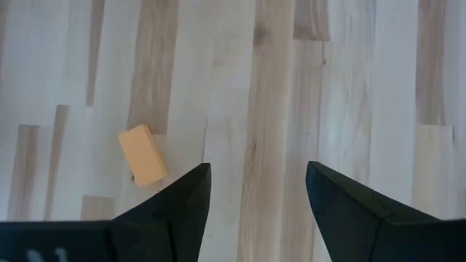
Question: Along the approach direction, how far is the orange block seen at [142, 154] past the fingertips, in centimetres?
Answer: 12.7 cm

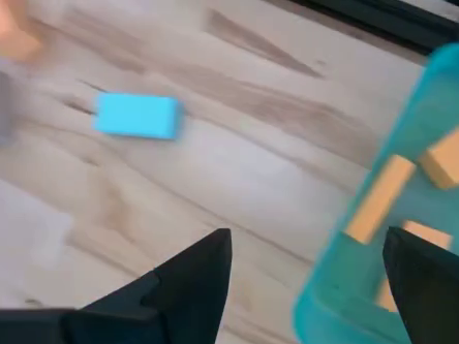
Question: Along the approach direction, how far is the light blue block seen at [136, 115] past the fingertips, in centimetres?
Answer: 15.8 cm

